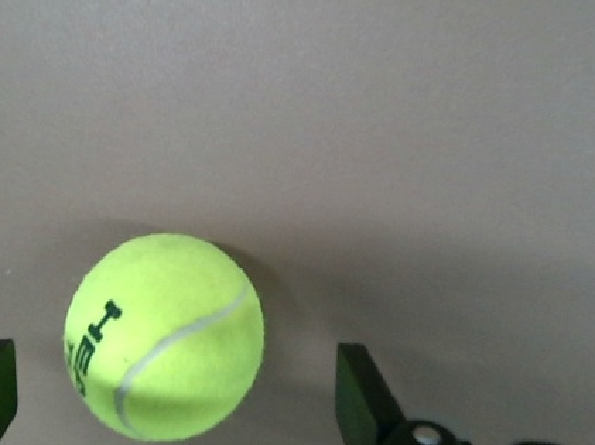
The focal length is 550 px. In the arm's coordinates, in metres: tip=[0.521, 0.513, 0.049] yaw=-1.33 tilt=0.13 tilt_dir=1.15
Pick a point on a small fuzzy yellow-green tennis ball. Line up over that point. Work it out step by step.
Small fuzzy yellow-green tennis ball: pixel (164, 335)
Where the gripper would land: (180, 355)
Gap right in the picture ≈ -0.003 m
Gap up in the picture ≈ 0.010 m
Picture right, in the arm's axes = (cos(yaw), sin(yaw)) = (cos(-1.33), sin(-1.33)) = (0.238, -0.971)
Picture up, in the arm's axes = (-sin(yaw), cos(yaw)) = (0.971, 0.238)
Move = gap right · picture right + gap up · picture up = -0.003 · (0.238, -0.971) + 0.010 · (0.971, 0.238) = (0.009, 0.005) m
Target = tip + move = (0.521, 0.513) + (0.009, 0.005) = (0.530, 0.518) m
Distance to move = √(0.009² + 0.005²) = 0.010 m
Lined up before the move (within 0.02 m)? 0.010 < 0.02, so yes
